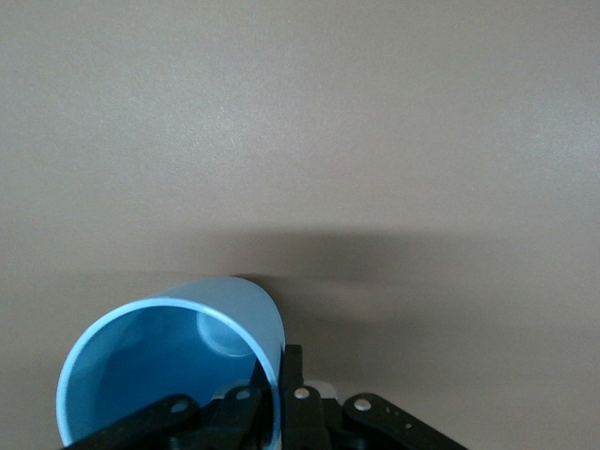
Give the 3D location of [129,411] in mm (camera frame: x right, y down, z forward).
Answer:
(-72, 76, 150)

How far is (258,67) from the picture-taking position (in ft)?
0.654

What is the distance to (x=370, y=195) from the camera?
0.698 feet

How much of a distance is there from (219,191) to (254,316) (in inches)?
3.45

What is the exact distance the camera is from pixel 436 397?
0.236m

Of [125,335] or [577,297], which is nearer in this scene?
[125,335]

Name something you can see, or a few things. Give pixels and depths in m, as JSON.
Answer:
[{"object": "blue cup", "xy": [169, 371], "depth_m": 0.178}]

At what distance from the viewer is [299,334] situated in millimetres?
224

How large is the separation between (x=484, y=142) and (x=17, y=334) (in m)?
0.297

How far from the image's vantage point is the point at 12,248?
0.674ft

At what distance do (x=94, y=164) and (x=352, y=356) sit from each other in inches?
7.48

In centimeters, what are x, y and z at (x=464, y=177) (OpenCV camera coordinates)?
(9.5, -3.0, 21.3)

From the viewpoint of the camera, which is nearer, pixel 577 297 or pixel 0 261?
pixel 0 261

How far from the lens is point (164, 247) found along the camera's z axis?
212mm

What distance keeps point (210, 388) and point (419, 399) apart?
0.444ft

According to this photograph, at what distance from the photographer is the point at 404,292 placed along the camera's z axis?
0.732 ft

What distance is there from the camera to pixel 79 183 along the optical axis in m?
0.203

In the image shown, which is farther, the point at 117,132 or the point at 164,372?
the point at 117,132
